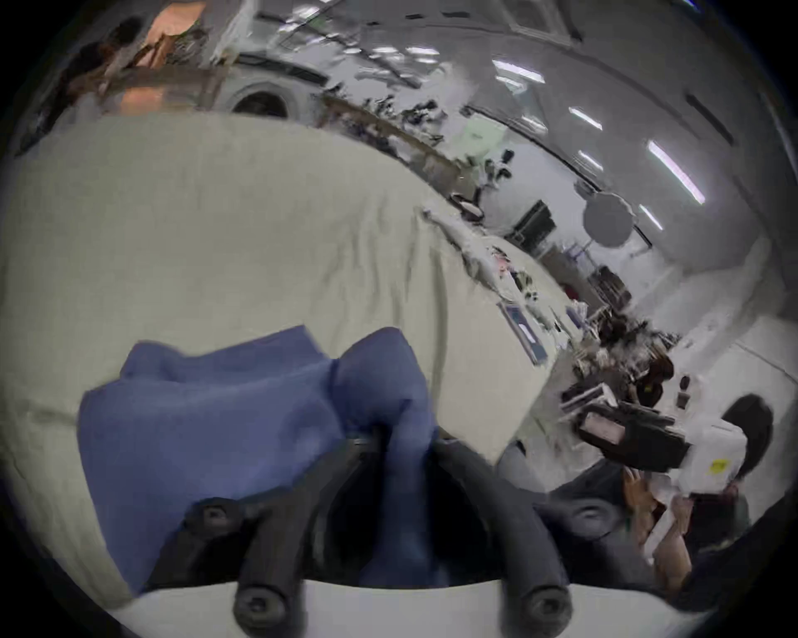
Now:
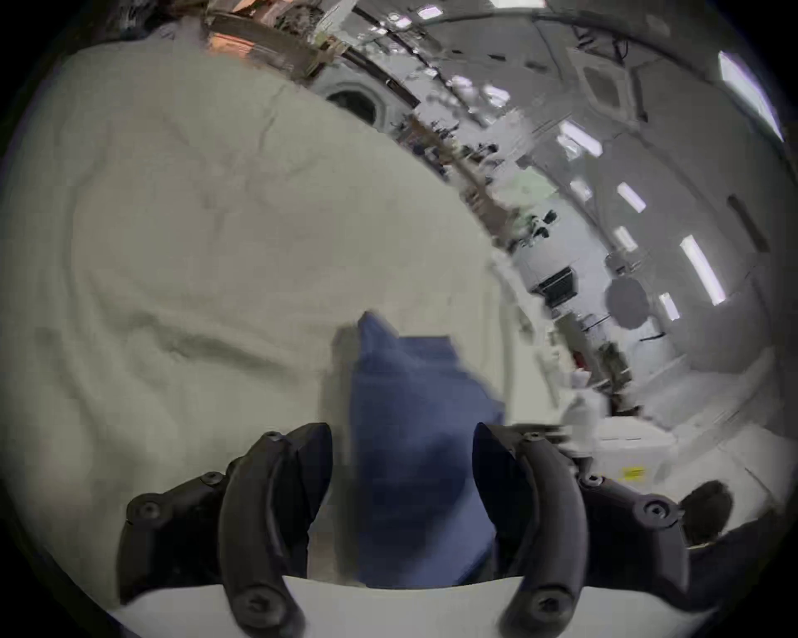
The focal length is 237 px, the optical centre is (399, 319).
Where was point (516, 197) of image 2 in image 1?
[468, 147]
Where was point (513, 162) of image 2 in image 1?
[456, 113]
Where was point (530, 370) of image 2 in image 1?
[492, 327]
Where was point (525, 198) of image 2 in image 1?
[478, 145]
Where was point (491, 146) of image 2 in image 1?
[429, 104]
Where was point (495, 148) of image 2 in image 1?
[433, 105]
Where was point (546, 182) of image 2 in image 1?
[494, 124]
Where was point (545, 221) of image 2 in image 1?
[503, 162]
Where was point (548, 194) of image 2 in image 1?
[500, 135]
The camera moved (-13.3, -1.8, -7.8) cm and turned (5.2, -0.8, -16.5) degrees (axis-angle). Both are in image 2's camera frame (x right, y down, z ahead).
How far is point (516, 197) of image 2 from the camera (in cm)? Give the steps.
Match in image 1: (468, 147)
Lens distortion: too large to triangulate
Depth by eye ≈ 432.6 cm
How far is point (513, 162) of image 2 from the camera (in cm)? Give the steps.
Match in image 1: (456, 113)
Lens distortion: too large to triangulate
Depth by eye ≈ 540.2 cm
